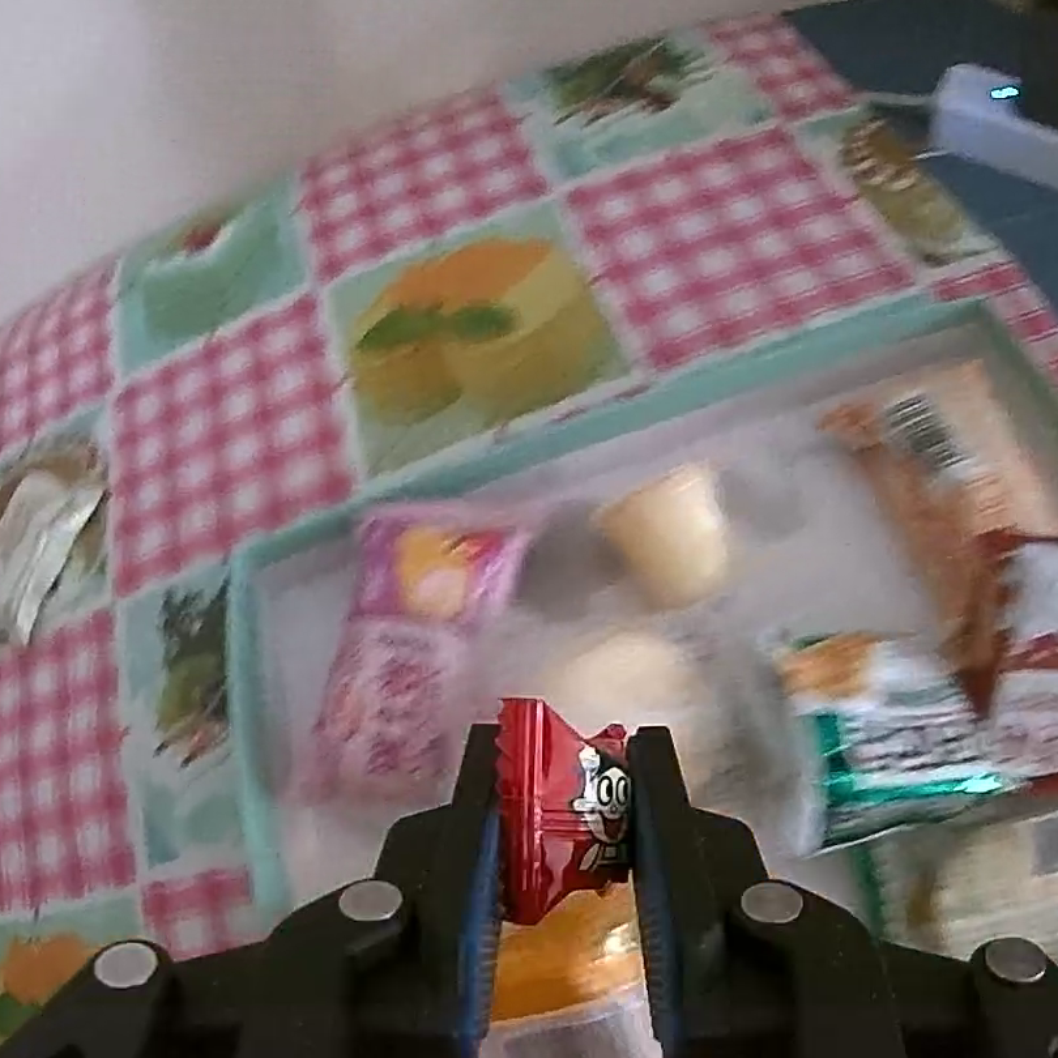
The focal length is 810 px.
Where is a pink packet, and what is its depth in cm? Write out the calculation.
Pixel: (439, 567)
Opposite edges: (380, 801), (452, 502)
Size in pixels = √((452 − 380)² + (801 − 502)²) = 308 px
Actual size ≈ 9.5 cm
Depth = focal length × actual size ÷ size in pixels = 810 × 9.5 ÷ 308 = 25.0 cm
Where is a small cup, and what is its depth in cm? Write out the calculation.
Pixel: (664, 527)
Opposite edges: (647, 484), (706, 597)
Size in pixels = √((706 − 647)² + (597 − 484)²) = 127 px
Actual size ≈ 3.8 cm
Depth = focal length × actual size ÷ size in pixels = 810 × 3.8 ÷ 127 = 24.2 cm
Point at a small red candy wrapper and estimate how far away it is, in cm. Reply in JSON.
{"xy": [562, 780], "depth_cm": 9.9}
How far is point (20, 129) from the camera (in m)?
0.342
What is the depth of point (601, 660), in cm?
21.0
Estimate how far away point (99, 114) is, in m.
0.356
